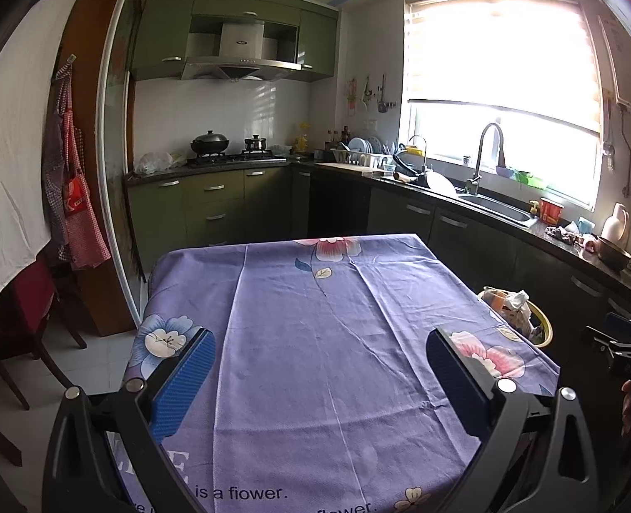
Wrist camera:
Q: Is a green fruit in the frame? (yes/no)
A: no
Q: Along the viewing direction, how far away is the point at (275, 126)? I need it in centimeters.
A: about 221 cm
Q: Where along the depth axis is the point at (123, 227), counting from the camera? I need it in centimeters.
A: about 124 cm
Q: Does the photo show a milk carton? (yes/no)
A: no
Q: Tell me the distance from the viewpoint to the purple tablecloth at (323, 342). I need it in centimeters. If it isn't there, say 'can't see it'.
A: about 35 cm
